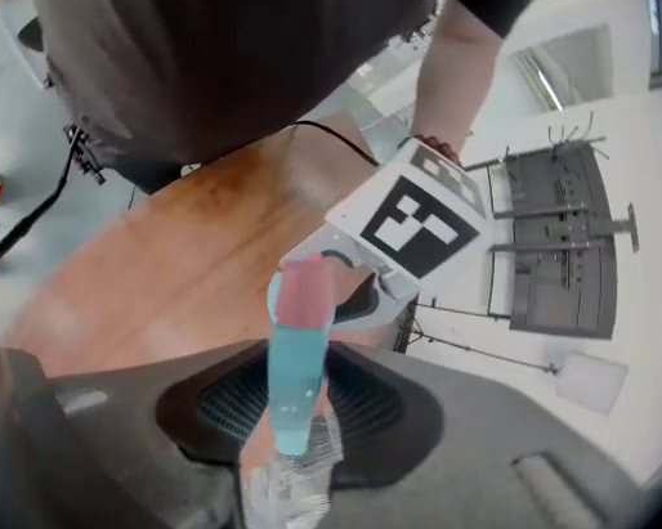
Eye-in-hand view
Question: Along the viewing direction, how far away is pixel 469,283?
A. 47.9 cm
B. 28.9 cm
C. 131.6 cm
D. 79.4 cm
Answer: C.

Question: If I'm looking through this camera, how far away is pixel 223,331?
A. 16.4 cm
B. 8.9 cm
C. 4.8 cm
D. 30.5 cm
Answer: D.

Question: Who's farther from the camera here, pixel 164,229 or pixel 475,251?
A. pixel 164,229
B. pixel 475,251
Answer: A.

